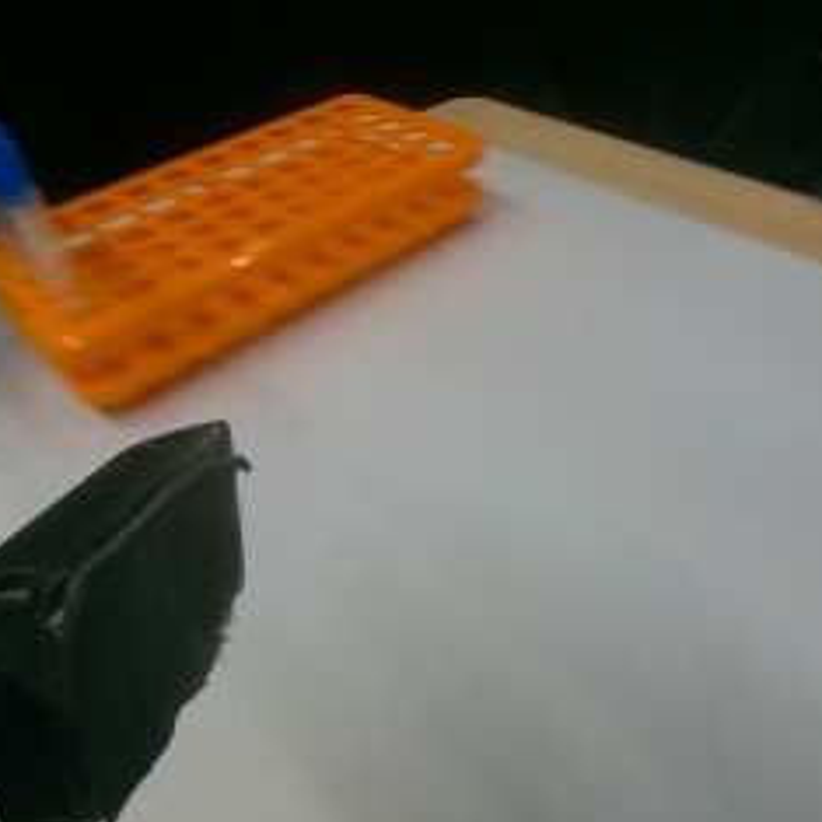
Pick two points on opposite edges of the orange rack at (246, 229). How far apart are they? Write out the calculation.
Real span ~ 23.6 cm
Edge pixels: (21, 333), (479, 150)
Apparent span = sqrt((479 - 21)**2 + (333 - 150)**2) = 493 px
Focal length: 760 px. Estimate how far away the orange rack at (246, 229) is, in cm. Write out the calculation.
Distance from the camera = focal length * real span / apparent span = 760 * 23.6 / 493 = 36.4 cm
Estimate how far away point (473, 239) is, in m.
0.429
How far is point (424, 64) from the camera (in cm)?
143.7
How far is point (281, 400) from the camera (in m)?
0.337
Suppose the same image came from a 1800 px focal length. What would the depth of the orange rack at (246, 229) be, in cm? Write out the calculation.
Distance from the camera = focal length * real span / apparent span = 1800 * 23.6 / 493 = 86.2 cm
